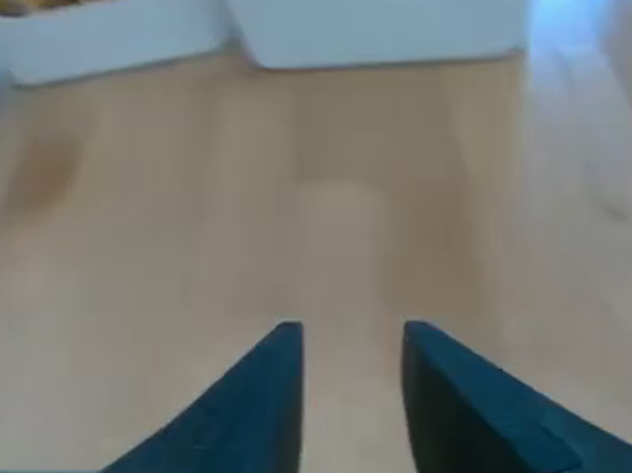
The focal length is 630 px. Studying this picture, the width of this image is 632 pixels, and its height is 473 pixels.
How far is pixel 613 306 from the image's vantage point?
274mm

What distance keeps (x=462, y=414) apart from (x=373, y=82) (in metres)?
0.339

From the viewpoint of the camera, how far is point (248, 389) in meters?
0.078

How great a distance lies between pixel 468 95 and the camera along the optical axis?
372 millimetres

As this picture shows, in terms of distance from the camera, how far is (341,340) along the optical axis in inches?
11.28

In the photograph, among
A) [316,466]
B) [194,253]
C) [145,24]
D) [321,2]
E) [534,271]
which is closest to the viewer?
[316,466]

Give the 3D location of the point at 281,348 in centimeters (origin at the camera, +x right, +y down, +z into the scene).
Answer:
(-0.5, 1.7, 9.3)

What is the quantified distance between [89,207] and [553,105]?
274 mm

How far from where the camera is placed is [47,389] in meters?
0.297

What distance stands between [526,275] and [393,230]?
2.66 inches

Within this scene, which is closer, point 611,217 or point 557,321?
point 557,321

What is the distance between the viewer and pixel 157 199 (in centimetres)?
36.3

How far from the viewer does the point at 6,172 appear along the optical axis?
40.4cm

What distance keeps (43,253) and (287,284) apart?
14.9 centimetres

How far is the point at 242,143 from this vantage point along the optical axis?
1.247 feet

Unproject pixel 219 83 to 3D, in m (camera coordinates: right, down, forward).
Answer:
(-0.066, -0.103, 0.422)

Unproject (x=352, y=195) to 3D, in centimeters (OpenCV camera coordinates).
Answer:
(1.9, -2.2, 33.9)

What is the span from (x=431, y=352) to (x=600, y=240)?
9.23 inches

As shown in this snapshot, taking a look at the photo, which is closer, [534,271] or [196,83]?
[534,271]

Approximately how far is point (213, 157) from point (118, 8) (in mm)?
123

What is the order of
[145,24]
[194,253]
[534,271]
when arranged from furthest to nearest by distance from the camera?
[145,24], [194,253], [534,271]

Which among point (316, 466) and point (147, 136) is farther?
point (147, 136)

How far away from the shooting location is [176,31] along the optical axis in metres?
0.424
